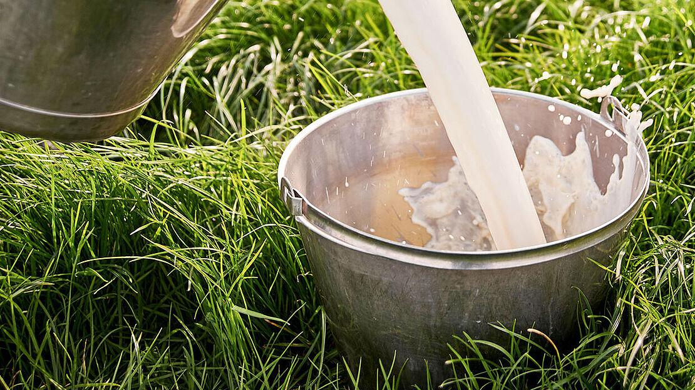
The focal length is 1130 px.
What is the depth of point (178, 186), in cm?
113.7
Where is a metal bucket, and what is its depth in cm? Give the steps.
Location: (434, 280)
Edges: (300, 230), (623, 233)
Apparent size = sqrt((623 - 300)^2 + (233 - 230)^2) = 323 px
Physical size ≈ 27.2 cm
Distance = focal length * physical size / apparent size = 1130 * 27.2 / 323 = 95.2 cm
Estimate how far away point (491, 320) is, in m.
0.920
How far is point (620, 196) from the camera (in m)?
1.035
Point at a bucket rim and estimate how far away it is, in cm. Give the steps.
Location: (444, 254)
Edges: (283, 199), (636, 209)
Apparent size = sqrt((636 - 283)^2 + (209 - 199)^2) = 353 px
Physical size ≈ 27.8 cm
Distance = focal length * physical size / apparent size = 1130 * 27.8 / 353 = 89.0 cm
